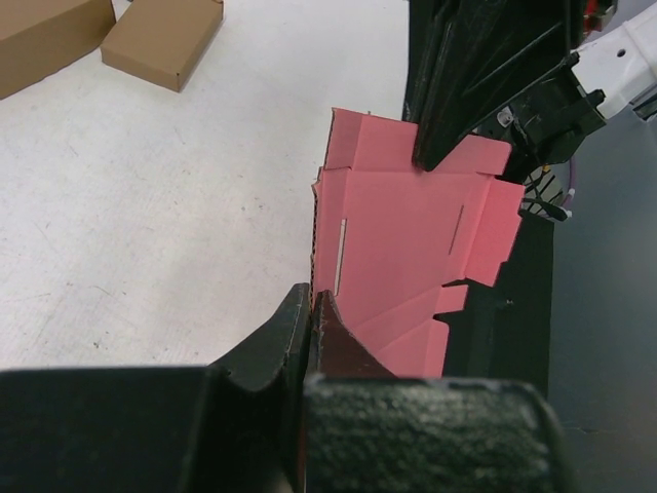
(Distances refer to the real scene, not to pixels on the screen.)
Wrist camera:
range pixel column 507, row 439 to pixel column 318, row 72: 53.4 centimetres
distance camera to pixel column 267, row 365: 7.8 centimetres
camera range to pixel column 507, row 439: 3.0 centimetres
